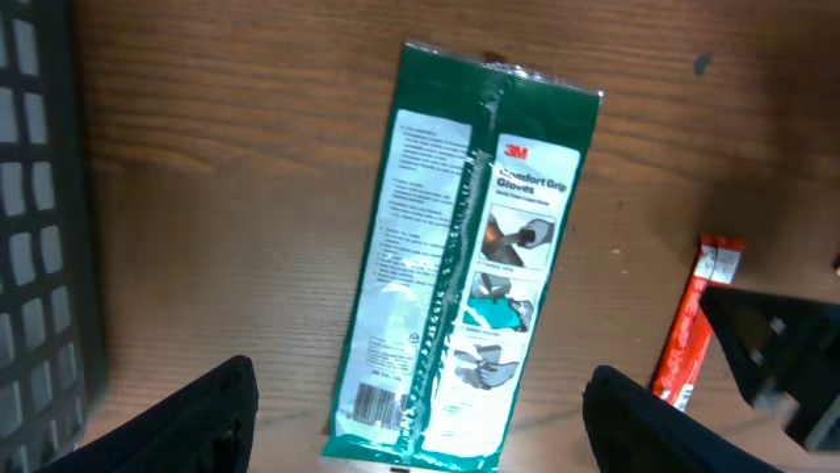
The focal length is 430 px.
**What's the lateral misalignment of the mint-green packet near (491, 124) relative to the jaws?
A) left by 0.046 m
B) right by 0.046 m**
B

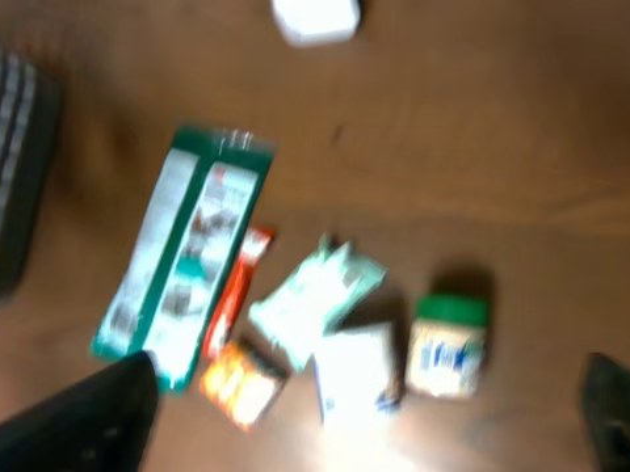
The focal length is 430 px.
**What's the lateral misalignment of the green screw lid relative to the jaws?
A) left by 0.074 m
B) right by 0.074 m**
B

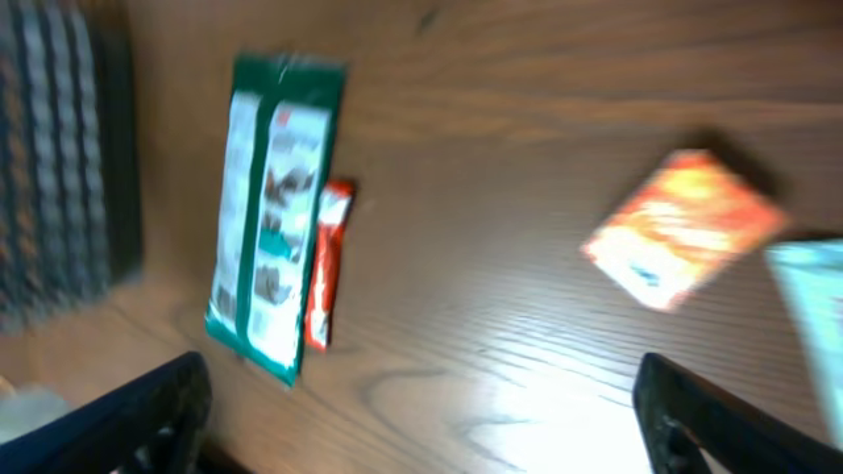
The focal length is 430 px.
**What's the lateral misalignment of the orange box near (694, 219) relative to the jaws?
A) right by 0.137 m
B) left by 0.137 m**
A

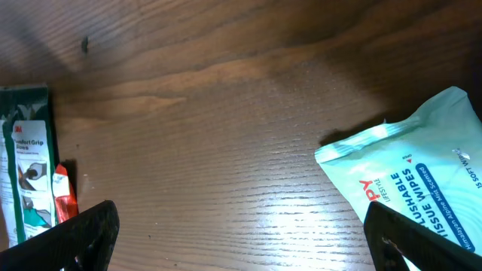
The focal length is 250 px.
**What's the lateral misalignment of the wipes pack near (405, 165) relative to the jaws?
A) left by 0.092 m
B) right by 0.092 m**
B

